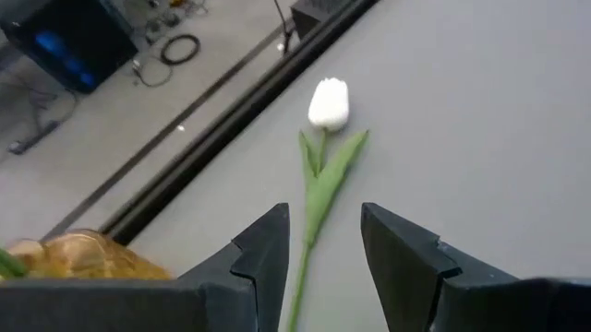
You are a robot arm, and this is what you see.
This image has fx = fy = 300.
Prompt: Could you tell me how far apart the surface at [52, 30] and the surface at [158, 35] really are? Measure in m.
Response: 0.60

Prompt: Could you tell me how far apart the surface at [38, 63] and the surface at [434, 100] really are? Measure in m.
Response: 2.32

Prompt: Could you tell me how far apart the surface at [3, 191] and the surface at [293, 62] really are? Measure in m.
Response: 2.13

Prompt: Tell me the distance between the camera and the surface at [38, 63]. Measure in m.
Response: 1.76

